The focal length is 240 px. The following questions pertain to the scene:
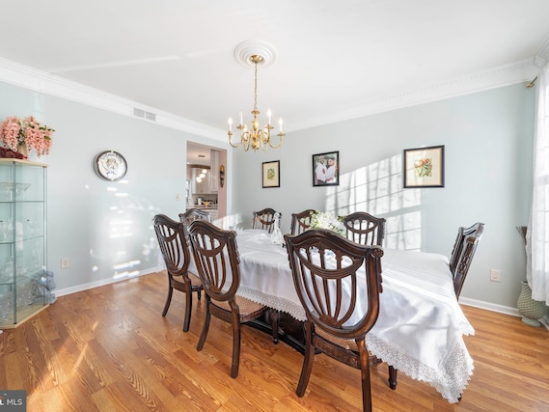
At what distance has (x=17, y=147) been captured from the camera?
230cm

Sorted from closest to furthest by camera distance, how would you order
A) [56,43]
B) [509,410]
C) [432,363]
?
[432,363], [509,410], [56,43]

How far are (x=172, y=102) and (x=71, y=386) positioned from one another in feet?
10.7

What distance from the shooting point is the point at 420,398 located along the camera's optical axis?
4.83 ft

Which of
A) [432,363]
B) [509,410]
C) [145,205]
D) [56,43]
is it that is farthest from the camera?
[145,205]

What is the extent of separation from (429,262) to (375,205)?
1644 millimetres

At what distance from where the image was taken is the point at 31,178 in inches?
102

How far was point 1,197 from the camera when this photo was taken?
2324mm

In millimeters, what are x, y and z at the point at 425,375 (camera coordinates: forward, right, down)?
(1138, 704, 790)

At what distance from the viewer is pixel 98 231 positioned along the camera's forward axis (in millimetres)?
3159

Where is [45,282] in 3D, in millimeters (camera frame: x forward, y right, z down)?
(2563, -2509, 834)

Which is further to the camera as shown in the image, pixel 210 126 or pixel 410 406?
pixel 210 126

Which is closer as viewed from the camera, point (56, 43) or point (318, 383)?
point (318, 383)

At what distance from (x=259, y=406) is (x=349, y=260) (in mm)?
1060

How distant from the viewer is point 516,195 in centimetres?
252

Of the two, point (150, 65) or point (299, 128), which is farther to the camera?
point (299, 128)

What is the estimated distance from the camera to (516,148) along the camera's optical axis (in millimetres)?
2516

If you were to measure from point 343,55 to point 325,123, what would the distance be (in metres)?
1.51

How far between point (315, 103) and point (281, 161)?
1.18 metres

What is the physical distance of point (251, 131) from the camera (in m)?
2.43

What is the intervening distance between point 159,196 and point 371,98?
136 inches

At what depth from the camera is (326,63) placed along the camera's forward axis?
2.42 meters

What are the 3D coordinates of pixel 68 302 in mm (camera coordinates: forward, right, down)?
(2647, -2322, 1087)
